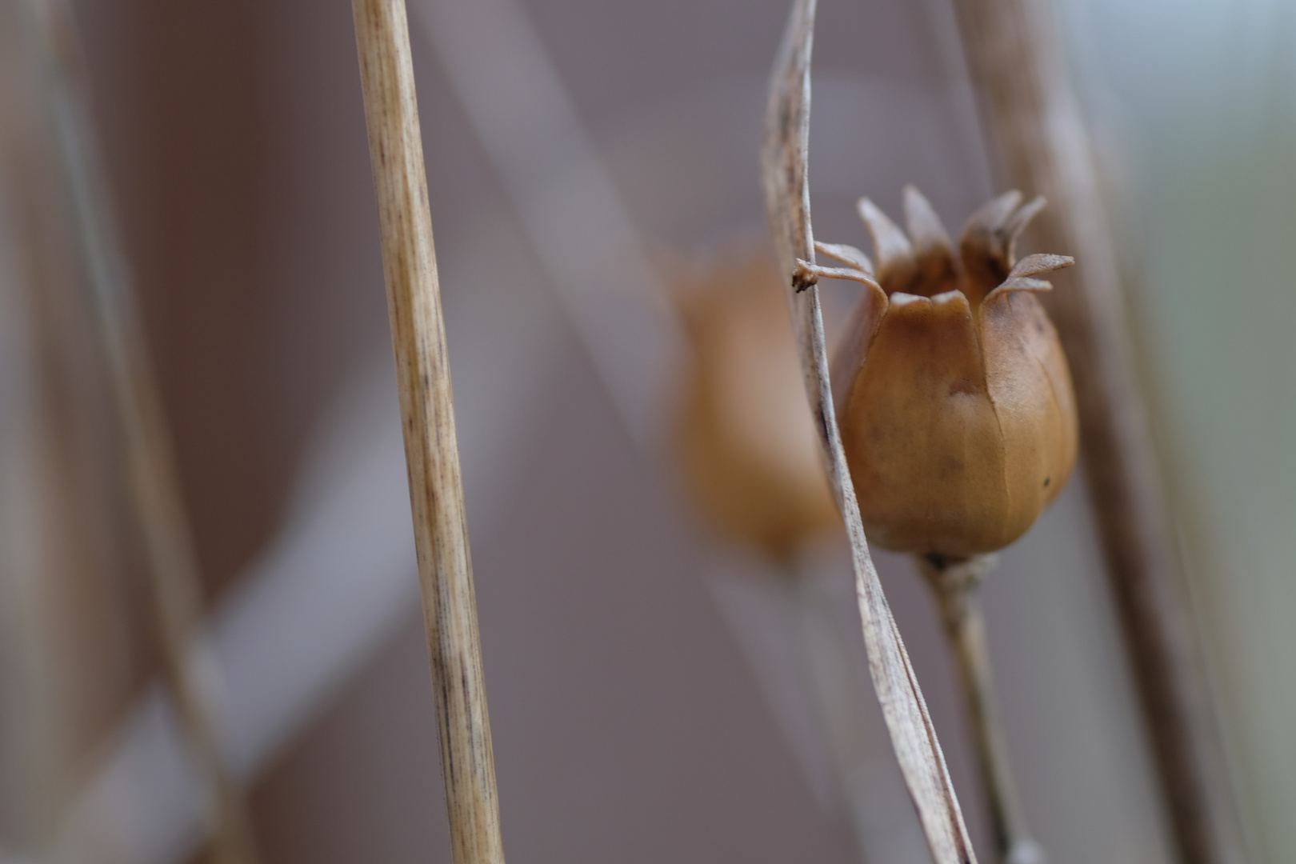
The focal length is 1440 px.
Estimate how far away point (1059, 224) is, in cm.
8.0
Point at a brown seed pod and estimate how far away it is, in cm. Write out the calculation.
Position in the image: (953, 381)
Edge pixels: (911, 186), (961, 554)
Size in pixels = sqrt((961 - 911)**2 + (554 - 186)**2) = 371 px
Real size ~ 1.5 cm
Distance = focal length * real size / size in pixels = 1440 * 1.5 / 371 = 5.8 cm
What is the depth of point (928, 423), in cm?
5.7
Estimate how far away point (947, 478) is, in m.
0.058
